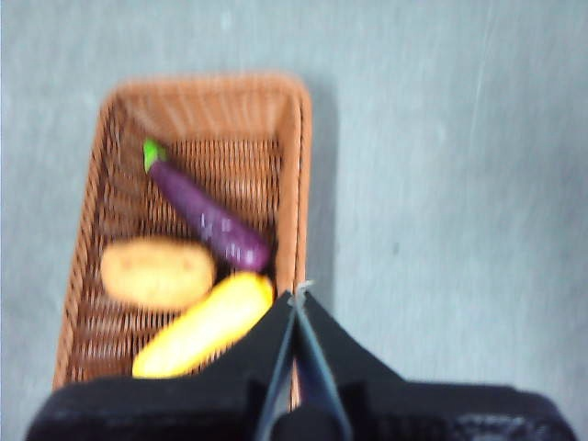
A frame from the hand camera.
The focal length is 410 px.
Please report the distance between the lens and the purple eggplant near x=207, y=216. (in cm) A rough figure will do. Roughly 35 centimetres.
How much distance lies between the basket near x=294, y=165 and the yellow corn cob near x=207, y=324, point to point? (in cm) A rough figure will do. Roughly 15 centimetres.
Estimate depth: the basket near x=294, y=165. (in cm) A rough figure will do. Roughly 35 centimetres.
